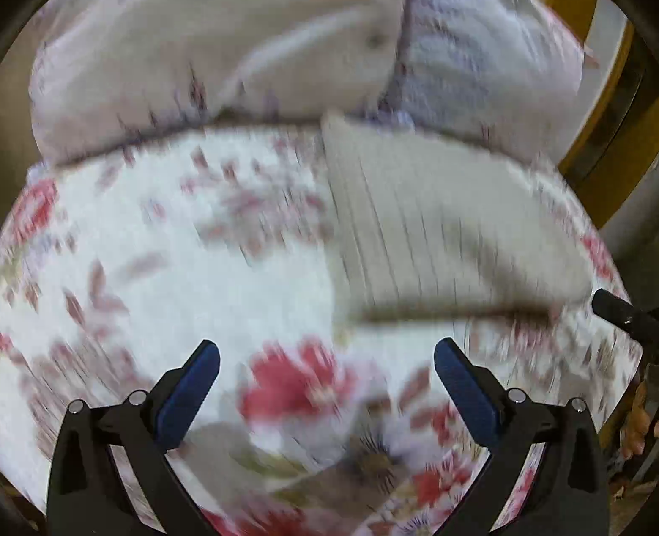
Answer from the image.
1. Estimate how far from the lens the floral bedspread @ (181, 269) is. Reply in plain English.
0.174 m, roughly.
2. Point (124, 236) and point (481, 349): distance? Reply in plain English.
Looks like 0.318 m.
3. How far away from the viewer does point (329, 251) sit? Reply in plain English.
0.203 m or so.
